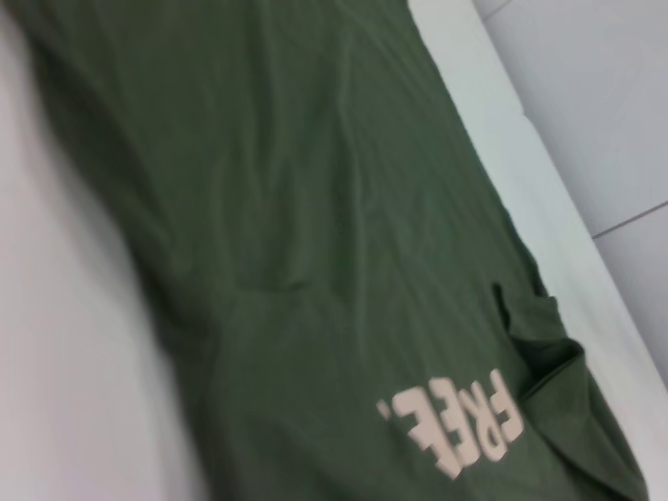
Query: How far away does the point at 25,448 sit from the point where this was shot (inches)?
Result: Around 7.6 inches.
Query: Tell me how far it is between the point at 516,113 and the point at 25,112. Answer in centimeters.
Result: Around 75.6 centimeters.
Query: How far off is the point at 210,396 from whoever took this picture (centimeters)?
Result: Around 23.9 centimeters.
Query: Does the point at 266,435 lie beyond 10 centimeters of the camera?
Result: Yep.
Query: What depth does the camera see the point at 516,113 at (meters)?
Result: Around 0.890 meters.
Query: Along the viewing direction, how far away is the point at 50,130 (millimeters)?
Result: Around 256 millimeters.
